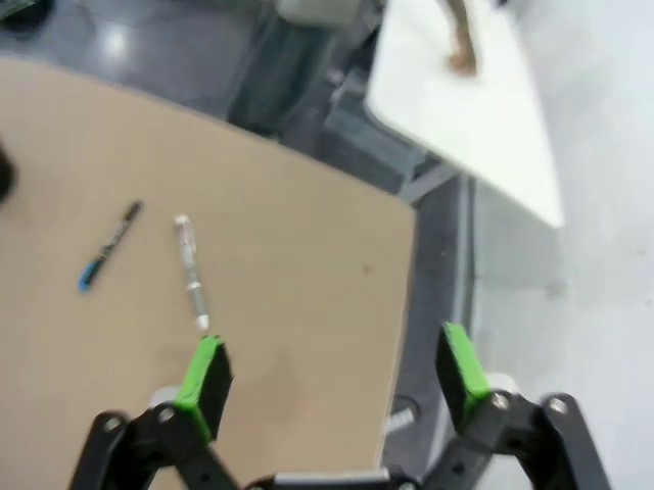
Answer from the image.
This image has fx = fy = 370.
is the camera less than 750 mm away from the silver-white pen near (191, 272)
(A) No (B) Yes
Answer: (B) Yes
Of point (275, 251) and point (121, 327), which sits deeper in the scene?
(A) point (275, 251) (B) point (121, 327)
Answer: (A) point (275, 251)
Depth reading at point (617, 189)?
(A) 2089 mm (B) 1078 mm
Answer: (B) 1078 mm
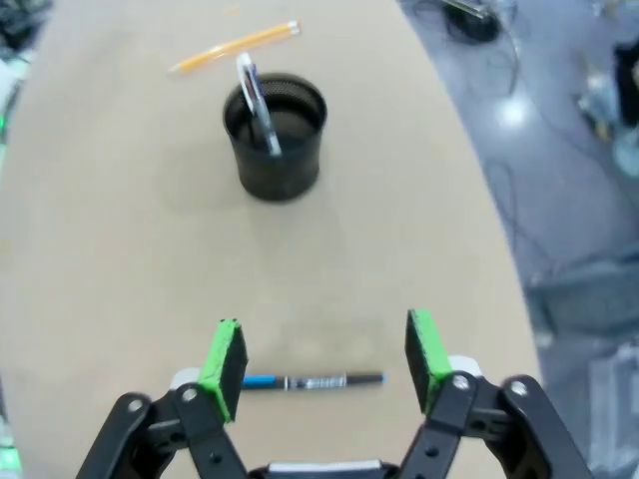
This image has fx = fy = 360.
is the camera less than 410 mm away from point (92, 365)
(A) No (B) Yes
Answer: (B) Yes
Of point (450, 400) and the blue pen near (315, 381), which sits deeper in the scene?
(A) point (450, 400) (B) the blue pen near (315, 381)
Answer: (B) the blue pen near (315, 381)
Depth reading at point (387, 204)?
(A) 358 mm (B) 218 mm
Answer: (A) 358 mm
